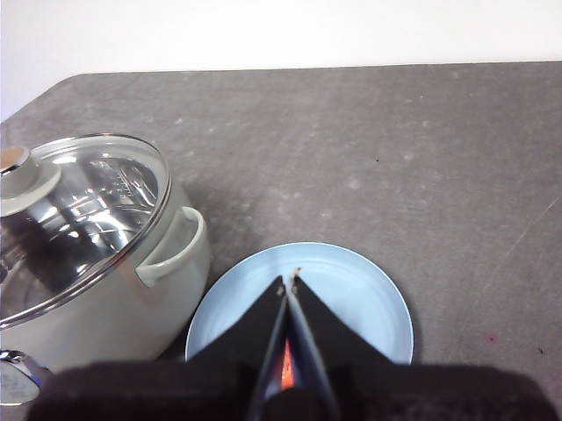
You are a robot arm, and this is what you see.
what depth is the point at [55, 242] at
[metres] 0.444m.
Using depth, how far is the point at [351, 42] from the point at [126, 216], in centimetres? 52.1cm.
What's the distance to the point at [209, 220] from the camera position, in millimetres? 511mm.
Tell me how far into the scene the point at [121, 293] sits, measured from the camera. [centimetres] 30.4cm.
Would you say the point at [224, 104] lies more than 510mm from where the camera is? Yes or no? Yes.
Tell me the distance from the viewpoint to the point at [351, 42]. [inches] 29.1in.
